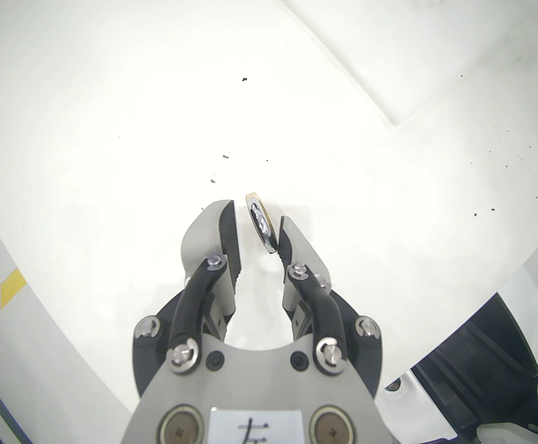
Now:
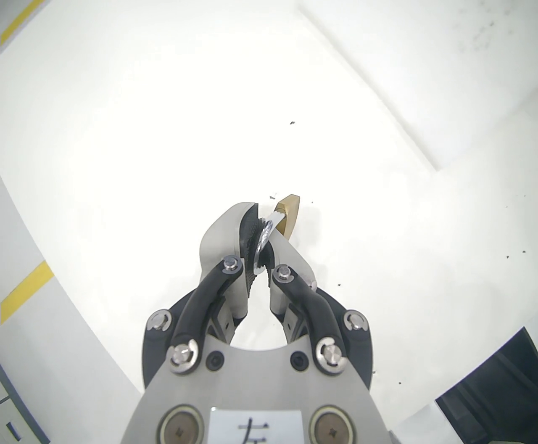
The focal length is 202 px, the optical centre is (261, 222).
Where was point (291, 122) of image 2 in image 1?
[244, 79]
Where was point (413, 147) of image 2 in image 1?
[369, 102]
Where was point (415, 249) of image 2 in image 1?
[376, 207]
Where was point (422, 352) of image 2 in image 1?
[390, 318]
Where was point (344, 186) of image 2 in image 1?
[300, 142]
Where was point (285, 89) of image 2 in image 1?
[236, 45]
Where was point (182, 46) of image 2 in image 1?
[133, 9]
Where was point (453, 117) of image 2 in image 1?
[410, 71]
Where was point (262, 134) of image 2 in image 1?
[214, 91]
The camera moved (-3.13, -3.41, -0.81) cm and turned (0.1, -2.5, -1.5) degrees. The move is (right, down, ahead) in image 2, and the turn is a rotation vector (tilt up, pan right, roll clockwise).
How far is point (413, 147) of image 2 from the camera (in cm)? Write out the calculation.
In image 1: (369, 102)
Lens distortion: too large to triangulate
Depth ≈ 17.1 cm
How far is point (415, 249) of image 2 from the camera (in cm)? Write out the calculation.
In image 1: (376, 207)
Lens distortion: too large to triangulate
Depth ≈ 17.6 cm
